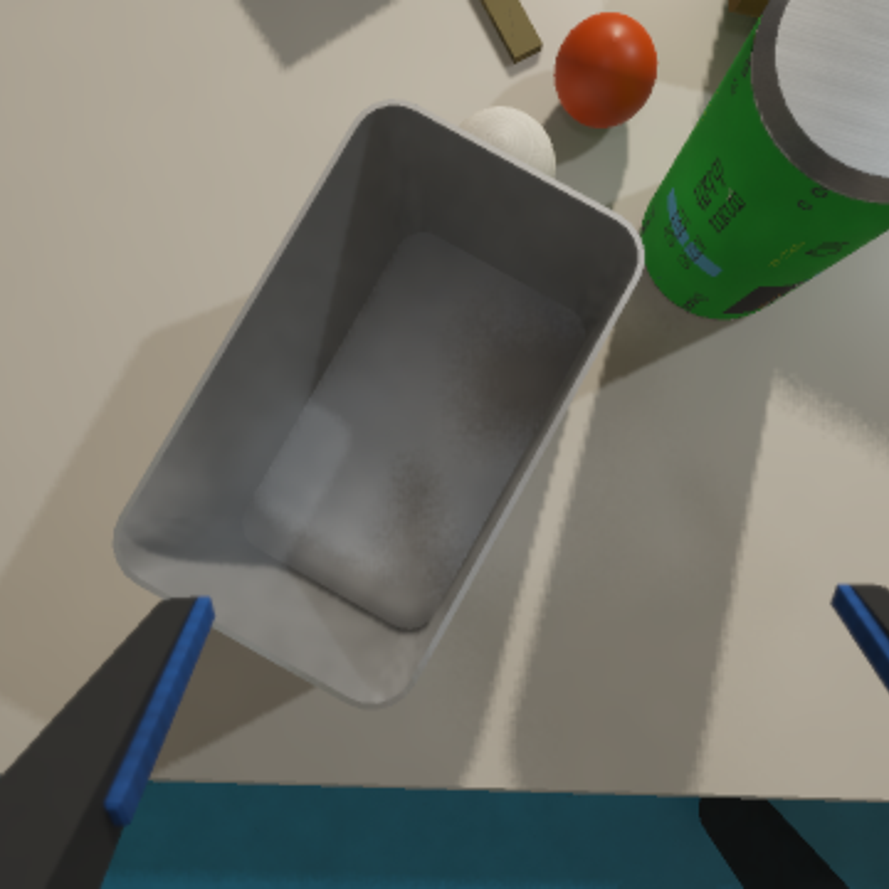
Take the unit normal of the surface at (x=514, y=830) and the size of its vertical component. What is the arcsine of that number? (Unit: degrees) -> Approx. 90 degrees.
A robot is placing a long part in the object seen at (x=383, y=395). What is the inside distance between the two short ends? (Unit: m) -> Approx. 0.146 m.
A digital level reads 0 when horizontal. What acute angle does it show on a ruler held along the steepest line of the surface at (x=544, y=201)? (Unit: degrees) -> Approx. 90 degrees.
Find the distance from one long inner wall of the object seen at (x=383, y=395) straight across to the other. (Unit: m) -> Approx. 0.086 m.
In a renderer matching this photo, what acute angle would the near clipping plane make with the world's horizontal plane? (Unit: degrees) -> Approx. 5 degrees.
